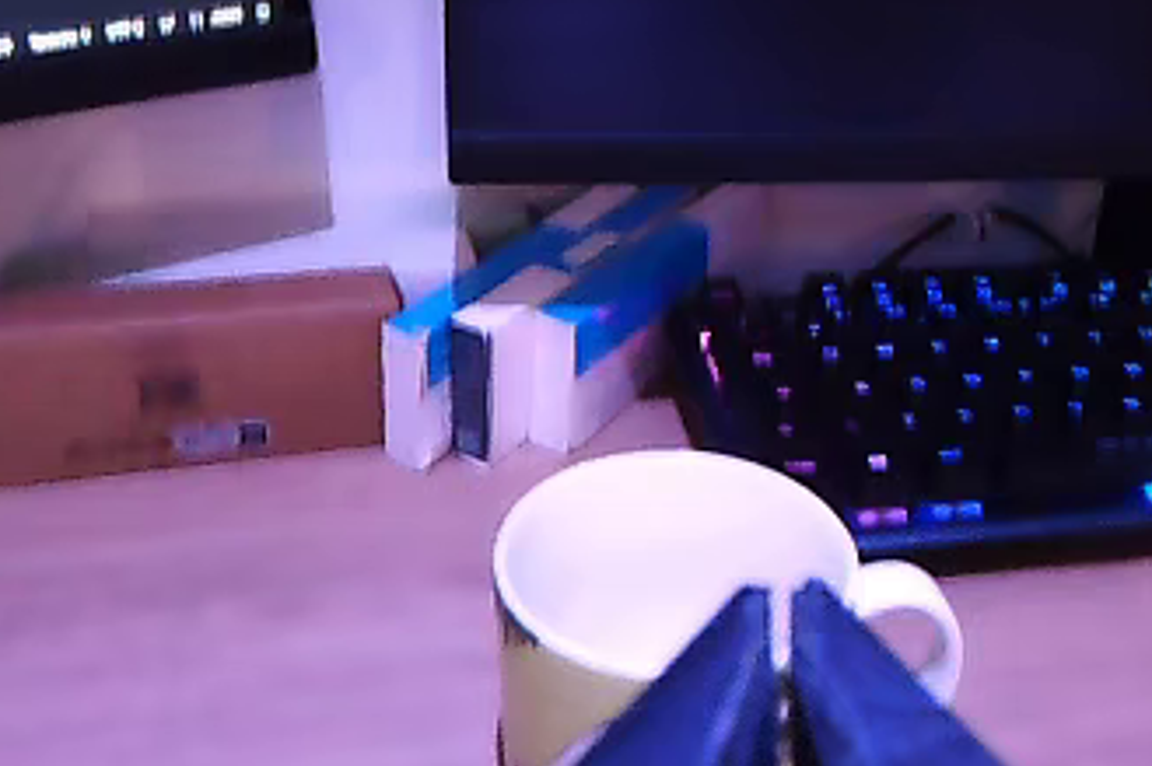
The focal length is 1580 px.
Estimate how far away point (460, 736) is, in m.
0.409
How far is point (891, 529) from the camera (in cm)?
46.5
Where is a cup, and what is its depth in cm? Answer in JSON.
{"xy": [621, 550], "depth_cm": 38.8}
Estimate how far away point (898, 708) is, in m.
0.104
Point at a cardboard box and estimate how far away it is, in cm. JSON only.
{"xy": [29, 389], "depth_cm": 48.2}
